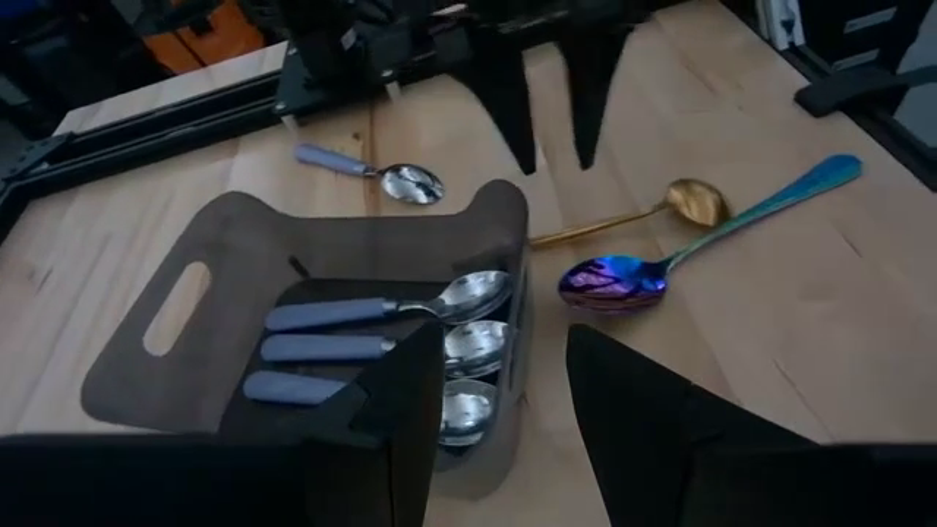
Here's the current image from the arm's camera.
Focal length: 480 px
What lateral correction lines the TCP up with the silver spoon at (476, 293)? Answer in cm. 0.8 centimetres to the left
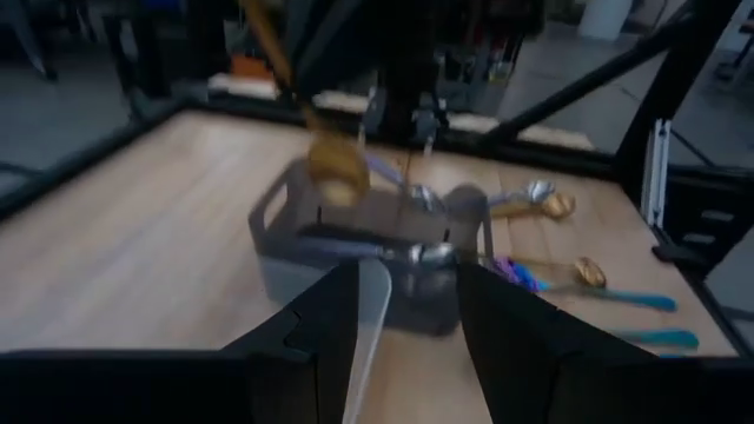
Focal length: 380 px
What lateral correction lines the TCP up with the handle at (674, 337)? Answer in cm. 26.3 centimetres to the right
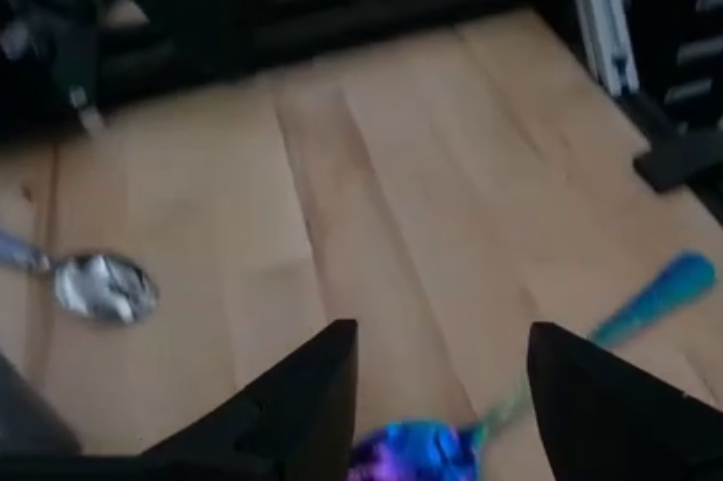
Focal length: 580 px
What lateral correction lines the TCP up with the iridescent spoon at (416, 460)? Answer in cm. 0.5 centimetres to the left
